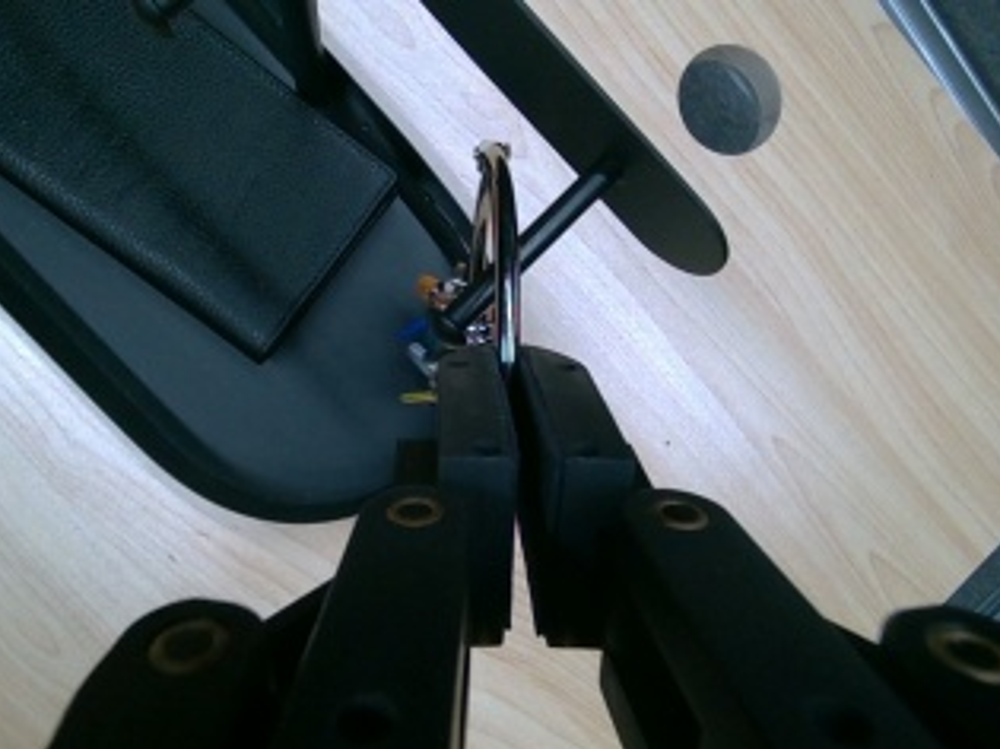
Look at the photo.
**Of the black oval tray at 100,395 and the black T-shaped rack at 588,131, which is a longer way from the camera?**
The black oval tray is more distant.

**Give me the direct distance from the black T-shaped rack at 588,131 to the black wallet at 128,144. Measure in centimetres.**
Around 23.4 centimetres, point to point.

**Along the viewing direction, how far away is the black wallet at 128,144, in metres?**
About 0.282 metres.

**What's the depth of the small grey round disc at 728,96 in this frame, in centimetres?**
31.3 centimetres from the camera.

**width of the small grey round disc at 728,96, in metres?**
Just about 0.049 metres.

